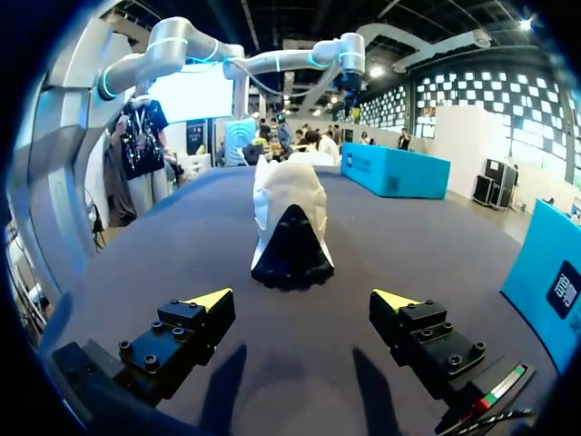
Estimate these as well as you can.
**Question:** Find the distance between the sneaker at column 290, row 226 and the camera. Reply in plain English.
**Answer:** That's 16.7cm.

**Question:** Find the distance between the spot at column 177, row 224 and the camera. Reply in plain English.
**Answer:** Close to 31.4cm.

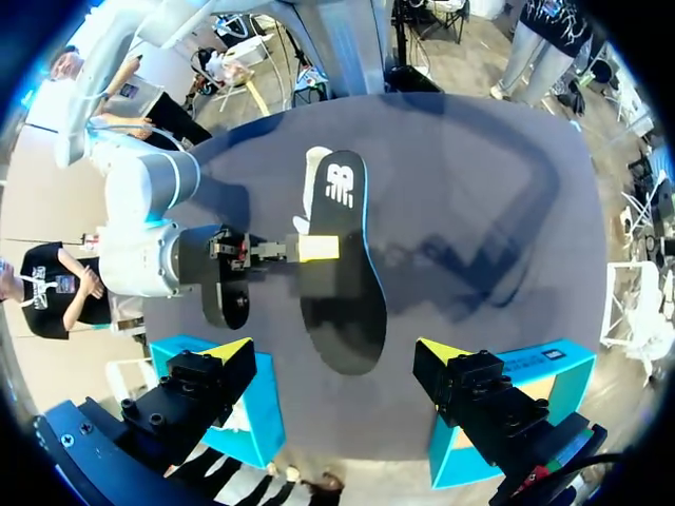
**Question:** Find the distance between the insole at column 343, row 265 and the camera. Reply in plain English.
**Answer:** That's 22.0cm.

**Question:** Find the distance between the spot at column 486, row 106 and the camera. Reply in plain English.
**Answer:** Close to 37.6cm.

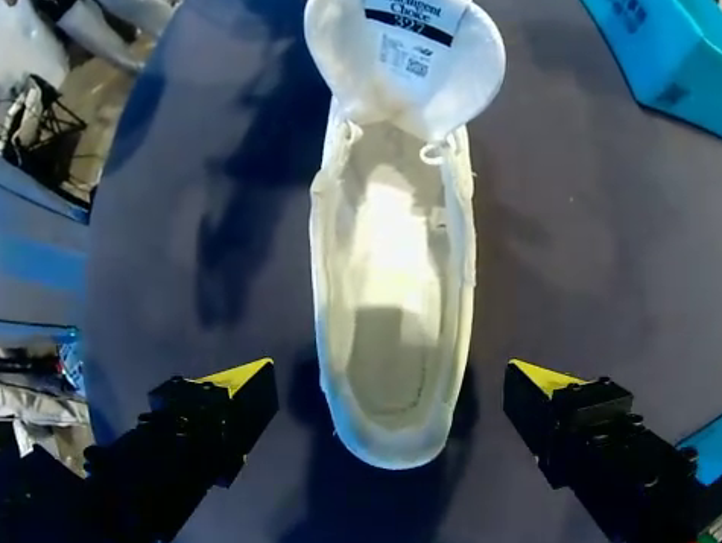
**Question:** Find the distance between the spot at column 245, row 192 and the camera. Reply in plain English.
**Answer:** That's 25.1cm.

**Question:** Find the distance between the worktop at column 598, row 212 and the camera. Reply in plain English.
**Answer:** Close to 22.4cm.

